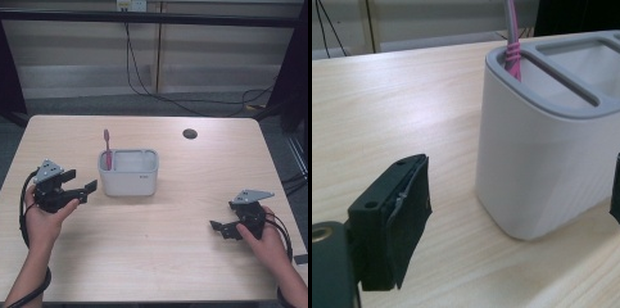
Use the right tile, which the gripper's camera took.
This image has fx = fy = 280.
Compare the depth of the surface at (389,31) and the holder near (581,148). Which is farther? the surface at (389,31)
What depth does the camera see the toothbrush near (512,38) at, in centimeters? 14.9cm
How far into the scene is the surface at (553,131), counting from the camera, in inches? 4.9in
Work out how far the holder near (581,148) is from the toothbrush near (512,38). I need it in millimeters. 70mm
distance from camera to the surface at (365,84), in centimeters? 33.6cm
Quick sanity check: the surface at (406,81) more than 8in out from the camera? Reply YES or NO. YES
